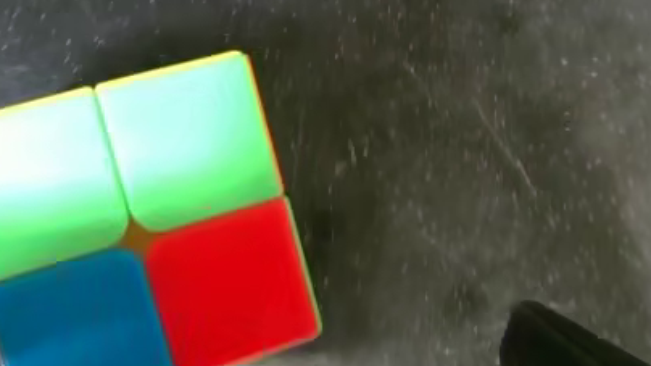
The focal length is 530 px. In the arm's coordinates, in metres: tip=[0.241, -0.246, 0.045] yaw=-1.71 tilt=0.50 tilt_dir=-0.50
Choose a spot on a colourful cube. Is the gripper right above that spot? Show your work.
Colourful cube: at (126, 236)
Where the gripper would land: (261, 305)
Gap right in the image ≈ -0.024 m
Gap up in the image ≈ 0.015 m
Image right, in the arm's axes = (cos(yaw), sin(yaw)) = (cos(-1.71), sin(-1.71)) = (-0.139, -0.990)
Image up, in the arm's axes = (-sin(yaw), cos(yaw)) = (0.990, -0.139)
Move = gap right * image right + gap up * image up = -0.024 * (-0.139, -0.990) + 0.015 * (0.990, -0.139) = (0.018, 0.022) m
Target = tip + move = (0.241, -0.246) + (0.018, 0.022) = (0.259, -0.224) m
Length of the move = sqrt(0.018^2 + 0.022^2) = 0.028 m
Lined up (within 0.02 m)? 0.028 >= 0.02, so no
